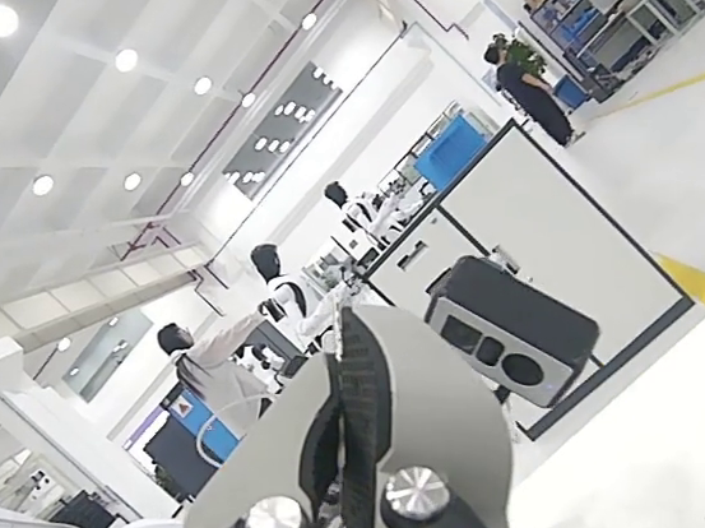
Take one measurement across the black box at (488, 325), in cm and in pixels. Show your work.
True span ≈ 6.8 cm
Endpoints: (427, 289), (578, 378)
Span in the image = √((578 − 427)² + (378 − 289)²) = 175 px
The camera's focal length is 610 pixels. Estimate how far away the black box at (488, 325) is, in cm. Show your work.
Depth = focal length × true span ÷ span in the image = 610 × 6.8 ÷ 175 = 23.7 cm
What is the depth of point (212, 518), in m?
0.09
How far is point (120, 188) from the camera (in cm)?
569.9
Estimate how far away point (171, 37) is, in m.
4.83
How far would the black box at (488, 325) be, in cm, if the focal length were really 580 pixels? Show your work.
Depth = focal length × true span ÷ span in the image = 580 × 6.8 ÷ 175 = 22.5 cm
